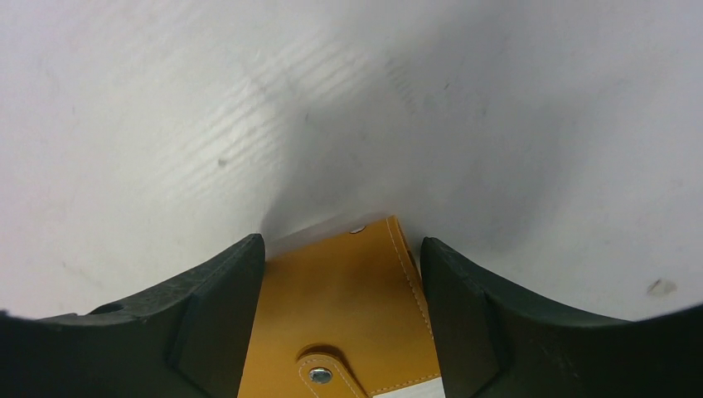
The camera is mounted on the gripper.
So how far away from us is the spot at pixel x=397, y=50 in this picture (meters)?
I'd say 0.120 m.
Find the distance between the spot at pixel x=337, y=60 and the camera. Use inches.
It's 4.8 in away.
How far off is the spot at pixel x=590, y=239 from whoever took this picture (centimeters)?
Around 14.3 cm.
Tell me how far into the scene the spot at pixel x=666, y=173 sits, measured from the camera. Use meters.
The depth is 0.132 m.
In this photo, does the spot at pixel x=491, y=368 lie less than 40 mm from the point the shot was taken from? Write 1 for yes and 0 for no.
0
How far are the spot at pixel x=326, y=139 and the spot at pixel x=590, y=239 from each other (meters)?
They're about 0.113 m apart.
